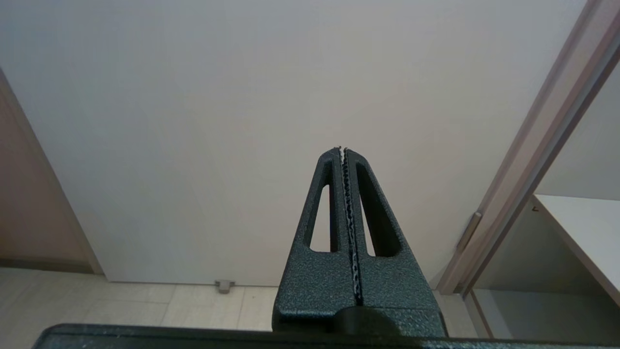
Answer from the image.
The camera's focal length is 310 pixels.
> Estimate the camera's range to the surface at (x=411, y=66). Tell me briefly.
The surface at (x=411, y=66) appears at a camera distance of 50.2 cm.
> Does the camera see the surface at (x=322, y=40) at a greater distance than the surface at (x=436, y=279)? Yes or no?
no
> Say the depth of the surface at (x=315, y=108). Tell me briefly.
Measured from the camera, the surface at (x=315, y=108) is 54.8 cm away.
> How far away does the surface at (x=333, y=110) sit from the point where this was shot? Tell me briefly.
From the viewpoint of this photo, the surface at (x=333, y=110) is 55.0 cm away.
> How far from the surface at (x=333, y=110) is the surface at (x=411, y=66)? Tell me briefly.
The 3D distance between the surface at (x=411, y=66) and the surface at (x=333, y=110) comes to 14.7 cm.
